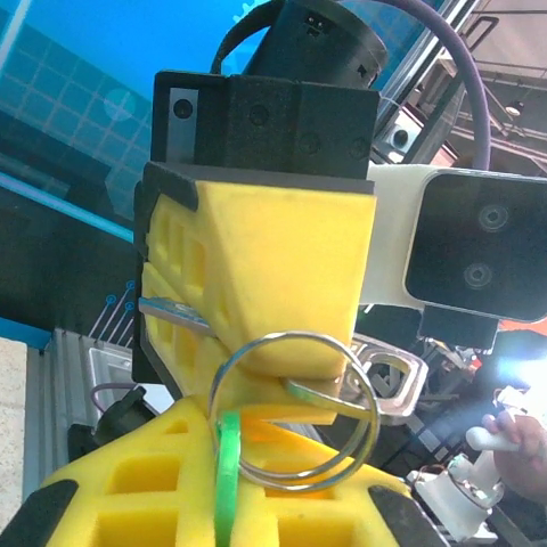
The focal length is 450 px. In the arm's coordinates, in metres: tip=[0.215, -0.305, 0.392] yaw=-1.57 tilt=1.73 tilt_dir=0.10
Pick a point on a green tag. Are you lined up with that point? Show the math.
Green tag: at (230, 426)
Going straight down, the gripper lands at: (222, 435)
Gap right in the image ≈ -0.007 m
Gap up in the image ≈ -0.020 m, ignoring height (the point only appears above the landing spot because of the viewpoint)
Image right, in the arm's axes = (cos(yaw), sin(yaw)) = (cos(-1.57), sin(-1.57)) = (0.001, -1.000)
Image up, in the arm's axes = (-sin(yaw), cos(yaw)) = (1.000, 0.001)
Move = gap right · image right + gap up · image up = -0.007 · (0.001, -1.000) + (-0.020) · (1.000, 0.001) = (-0.020, 0.007) m
New position = tip + move = (0.215, -0.305) + (-0.020, 0.007) = (0.195, -0.298) m
Length of the move = √((-0.020)² + 0.007²) = 0.021 m
Lined up (within 0.02 m)? 0.021 ≥ 0.02, so no
